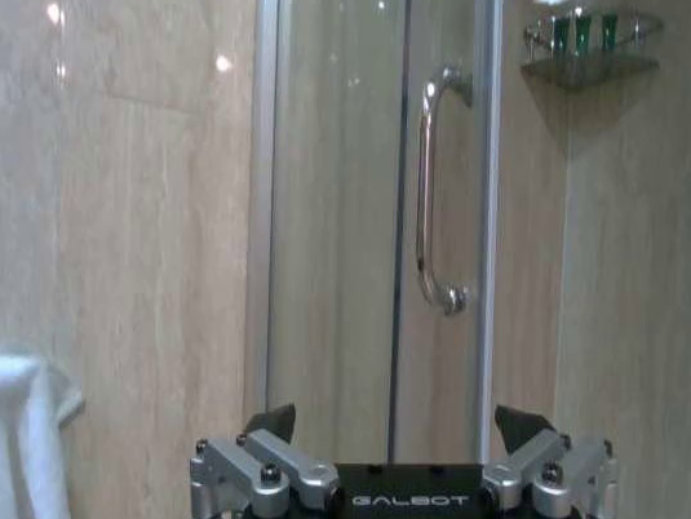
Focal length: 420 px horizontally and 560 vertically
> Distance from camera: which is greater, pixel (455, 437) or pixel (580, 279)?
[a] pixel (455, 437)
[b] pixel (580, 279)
b
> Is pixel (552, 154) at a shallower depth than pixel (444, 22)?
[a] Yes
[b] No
b
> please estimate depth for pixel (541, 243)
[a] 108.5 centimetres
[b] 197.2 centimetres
a
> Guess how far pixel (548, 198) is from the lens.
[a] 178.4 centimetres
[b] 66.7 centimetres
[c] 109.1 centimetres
c
